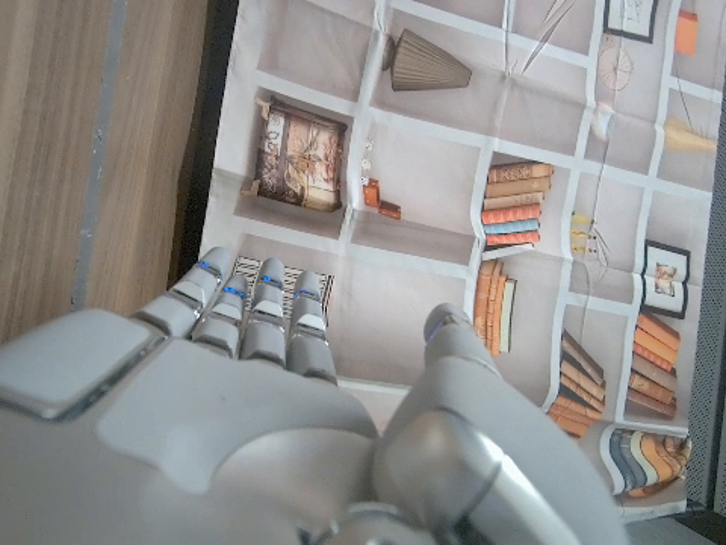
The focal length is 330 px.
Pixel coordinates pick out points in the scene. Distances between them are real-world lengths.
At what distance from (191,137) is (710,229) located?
84.6 cm

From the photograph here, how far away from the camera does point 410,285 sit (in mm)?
488

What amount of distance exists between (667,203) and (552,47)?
0.306 meters

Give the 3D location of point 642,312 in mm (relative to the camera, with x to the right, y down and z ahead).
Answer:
(445, 61, 612)

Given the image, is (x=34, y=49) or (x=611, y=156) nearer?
(x=34, y=49)

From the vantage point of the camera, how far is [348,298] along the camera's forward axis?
45.6cm

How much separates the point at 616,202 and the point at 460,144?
0.915 feet

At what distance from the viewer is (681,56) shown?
0.636 meters

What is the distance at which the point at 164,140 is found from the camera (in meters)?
0.327

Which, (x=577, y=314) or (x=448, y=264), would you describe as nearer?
(x=448, y=264)

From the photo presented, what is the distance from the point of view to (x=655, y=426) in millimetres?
623

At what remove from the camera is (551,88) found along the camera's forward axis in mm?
563

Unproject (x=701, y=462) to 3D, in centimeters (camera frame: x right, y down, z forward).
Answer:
(100.6, 53.3, 115.7)

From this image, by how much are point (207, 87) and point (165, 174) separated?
0.161 m

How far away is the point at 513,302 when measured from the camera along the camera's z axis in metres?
0.538

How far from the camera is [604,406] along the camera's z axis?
588mm

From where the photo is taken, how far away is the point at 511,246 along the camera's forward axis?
0.542 metres

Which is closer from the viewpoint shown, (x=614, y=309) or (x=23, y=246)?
(x=23, y=246)

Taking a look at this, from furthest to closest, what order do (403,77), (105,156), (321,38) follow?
(403,77)
(321,38)
(105,156)

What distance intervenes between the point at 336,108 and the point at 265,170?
0.447 ft

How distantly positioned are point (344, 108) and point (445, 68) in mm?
159

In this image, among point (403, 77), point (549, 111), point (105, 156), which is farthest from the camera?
point (549, 111)

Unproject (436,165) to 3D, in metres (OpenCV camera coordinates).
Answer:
(0.104, -0.145, 0.517)
